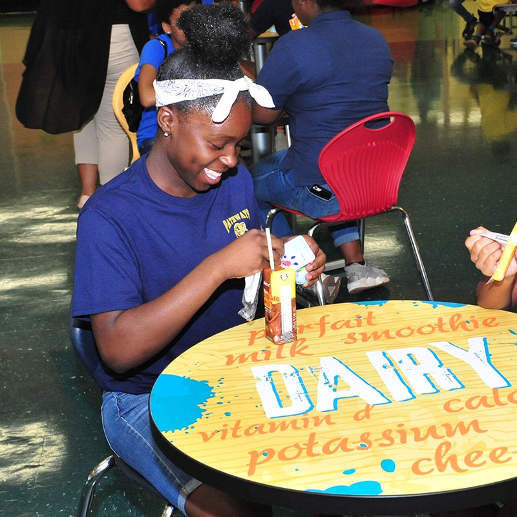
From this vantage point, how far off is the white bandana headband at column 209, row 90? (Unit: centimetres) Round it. 199 centimetres, roughly.
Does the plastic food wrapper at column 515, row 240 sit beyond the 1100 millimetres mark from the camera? yes
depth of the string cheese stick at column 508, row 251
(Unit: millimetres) Maybe 1950 millimetres.
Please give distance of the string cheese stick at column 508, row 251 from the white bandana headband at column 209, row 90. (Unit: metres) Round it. Best guess: 0.56 metres.
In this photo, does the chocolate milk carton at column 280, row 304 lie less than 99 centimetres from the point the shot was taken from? no
